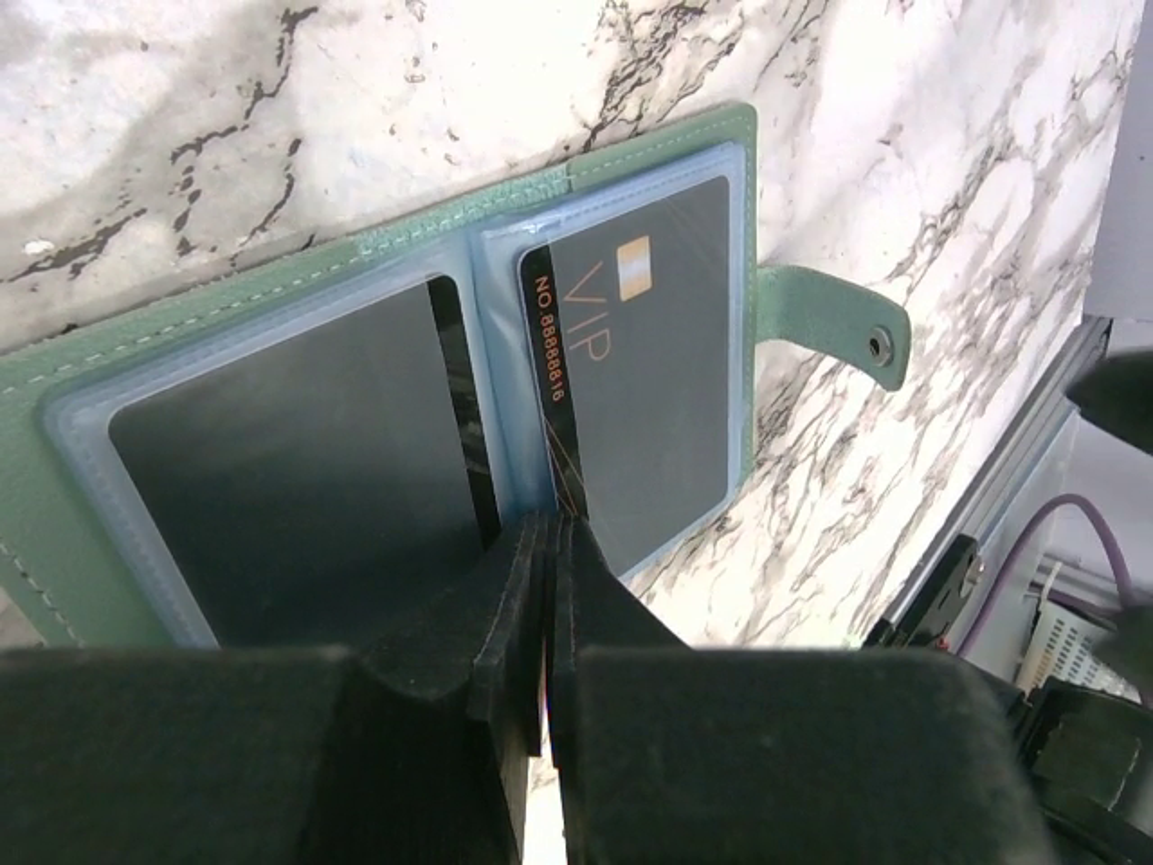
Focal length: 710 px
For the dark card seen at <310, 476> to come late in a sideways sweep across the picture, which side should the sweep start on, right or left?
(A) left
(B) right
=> B
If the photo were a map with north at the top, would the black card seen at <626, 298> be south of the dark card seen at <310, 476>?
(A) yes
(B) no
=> B
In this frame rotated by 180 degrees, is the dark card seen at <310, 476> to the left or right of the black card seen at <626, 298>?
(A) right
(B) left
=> A
